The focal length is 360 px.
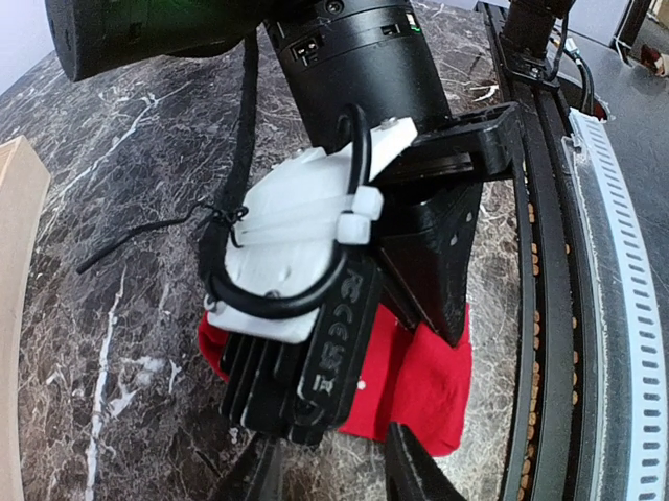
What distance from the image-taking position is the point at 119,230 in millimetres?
222

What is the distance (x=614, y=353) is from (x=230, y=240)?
22.8 centimetres

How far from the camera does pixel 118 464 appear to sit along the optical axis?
0.142 m

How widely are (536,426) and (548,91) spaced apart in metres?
0.355

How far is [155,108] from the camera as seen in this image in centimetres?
29.9

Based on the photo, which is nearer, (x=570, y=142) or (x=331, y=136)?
(x=331, y=136)

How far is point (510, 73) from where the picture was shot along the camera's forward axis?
0.329 metres

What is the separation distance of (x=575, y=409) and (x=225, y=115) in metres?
0.337

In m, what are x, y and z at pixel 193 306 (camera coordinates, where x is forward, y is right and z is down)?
(0.193, -0.075, 0.031)

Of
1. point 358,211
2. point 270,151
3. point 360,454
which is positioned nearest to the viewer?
point 358,211

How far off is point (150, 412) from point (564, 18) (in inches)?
21.38

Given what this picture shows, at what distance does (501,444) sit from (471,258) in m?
0.112

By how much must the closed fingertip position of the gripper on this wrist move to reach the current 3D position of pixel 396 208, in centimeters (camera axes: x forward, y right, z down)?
(2.1, 2.0, -6.6)

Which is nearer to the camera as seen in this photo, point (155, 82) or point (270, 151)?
point (270, 151)

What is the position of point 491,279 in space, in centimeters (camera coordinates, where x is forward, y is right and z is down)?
(20.2, 10.1, 1.7)

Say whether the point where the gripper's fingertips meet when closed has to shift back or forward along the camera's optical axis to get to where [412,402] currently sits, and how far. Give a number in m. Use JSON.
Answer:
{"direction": "forward", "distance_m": 0.051}

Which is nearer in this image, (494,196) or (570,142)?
(494,196)

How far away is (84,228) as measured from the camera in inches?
8.77

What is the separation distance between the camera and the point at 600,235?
0.707ft

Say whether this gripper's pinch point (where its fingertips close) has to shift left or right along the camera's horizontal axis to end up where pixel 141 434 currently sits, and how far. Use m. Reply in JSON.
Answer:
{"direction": "left", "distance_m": 0.097}

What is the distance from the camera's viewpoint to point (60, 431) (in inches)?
5.79

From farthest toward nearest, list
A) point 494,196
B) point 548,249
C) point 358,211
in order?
point 494,196 > point 548,249 > point 358,211

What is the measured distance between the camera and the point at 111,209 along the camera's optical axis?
0.759 ft

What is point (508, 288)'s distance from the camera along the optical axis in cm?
19.8

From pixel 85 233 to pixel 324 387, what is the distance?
9.03 inches

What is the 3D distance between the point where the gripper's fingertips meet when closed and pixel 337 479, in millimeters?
77

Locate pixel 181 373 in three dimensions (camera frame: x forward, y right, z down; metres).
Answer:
(0.172, -0.076, 0.064)
